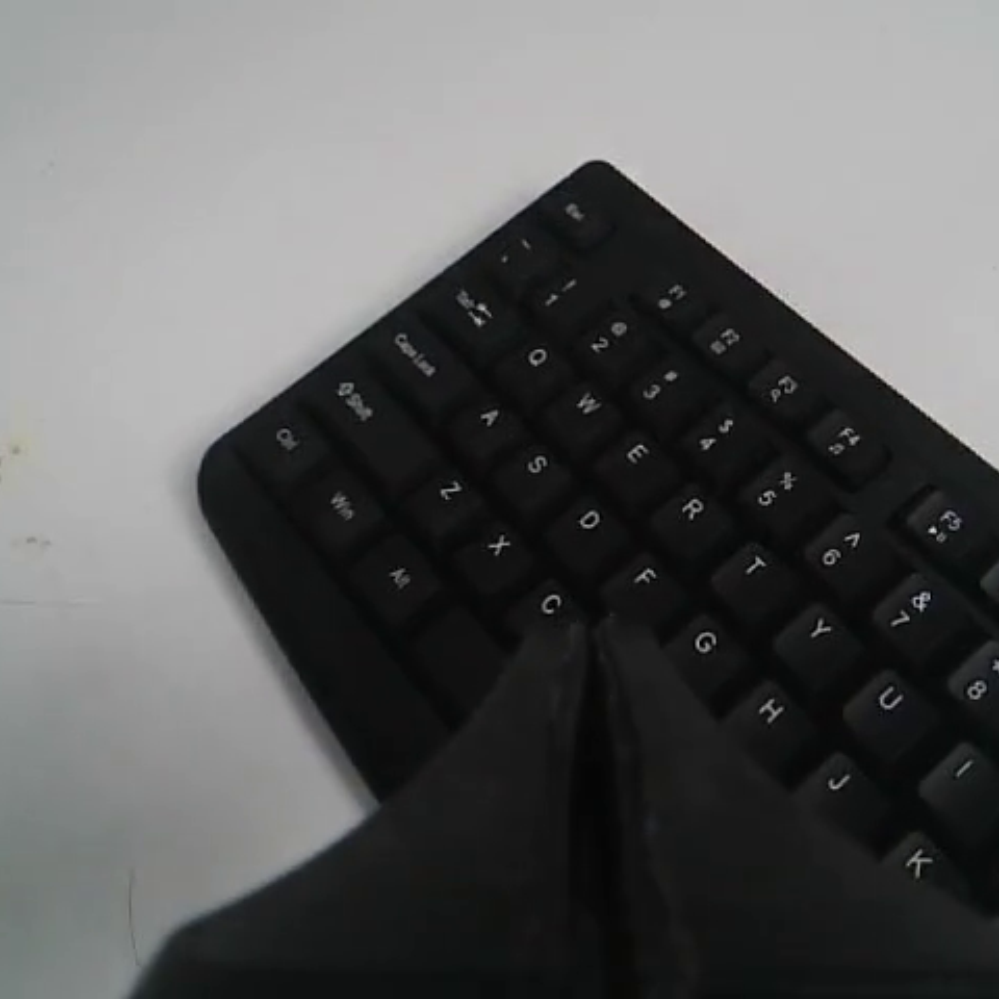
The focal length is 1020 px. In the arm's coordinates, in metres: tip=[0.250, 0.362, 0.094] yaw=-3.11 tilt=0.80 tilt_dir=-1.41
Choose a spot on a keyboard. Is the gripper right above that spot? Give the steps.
Keyboard: at (592, 425)
Going straight down, the gripper lands at: (635, 831)
Error right in the image ≈ -0.007 m
Error up in the image ≈ 0.087 m
Image right, in the arm's axes = (cos(yaw), sin(yaw)) = (cos(-3.11), sin(-3.11)) = (-1.000, -0.032)
Image up, in the arm's axes = (-sin(yaw), cos(yaw)) = (0.032, -1.000)
Move = error right × image right + error up × image up = -0.007 × (-1.000, -0.032) + 0.087 × (0.032, -1.000) = (0.010, -0.087) m
New position = tip + move = (0.250, 0.362) + (0.010, -0.087) = (0.260, 0.275) m
Length of the move = √(0.010² + (-0.087)²) = 0.088 m
Lined up (within 0.02 m)? 0.088 ≥ 0.02, so no
